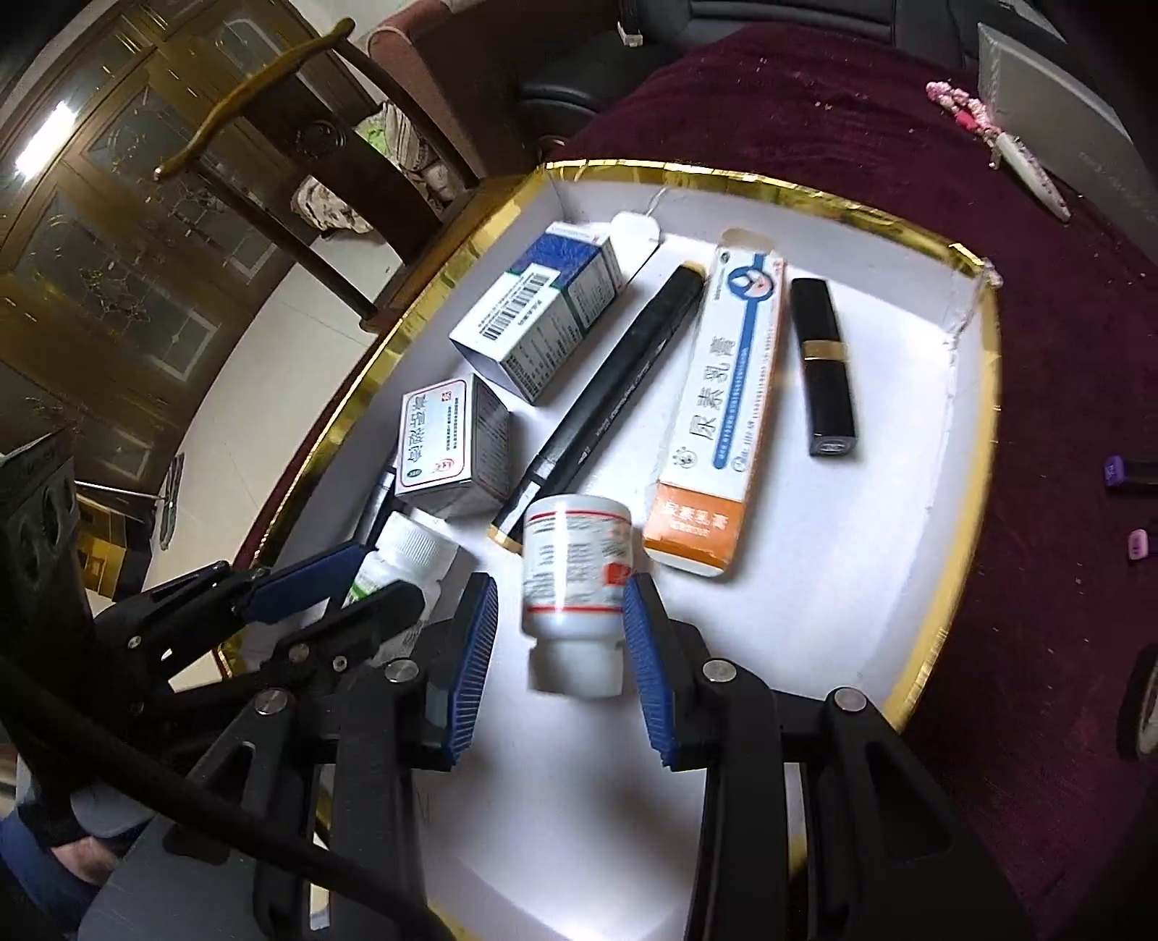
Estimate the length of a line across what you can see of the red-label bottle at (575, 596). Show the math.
Real size: about 6.1 cm
Opposite edges: (571, 696), (581, 494)
Size in pixels = sqrt((581 - 571)^2 + (696 - 494)^2) = 202 px
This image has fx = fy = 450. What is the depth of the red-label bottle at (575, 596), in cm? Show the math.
Distance from the camera = focal length * real size / size in pixels = 450 * 6.1 / 202 = 13.6 cm
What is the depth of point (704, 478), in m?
0.138
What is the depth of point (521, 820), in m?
0.133
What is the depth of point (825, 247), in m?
0.150
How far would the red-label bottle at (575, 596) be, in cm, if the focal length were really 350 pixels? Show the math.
Distance from the camera = focal length * real size / size in pixels = 350 * 6.1 / 202 = 10.6 cm
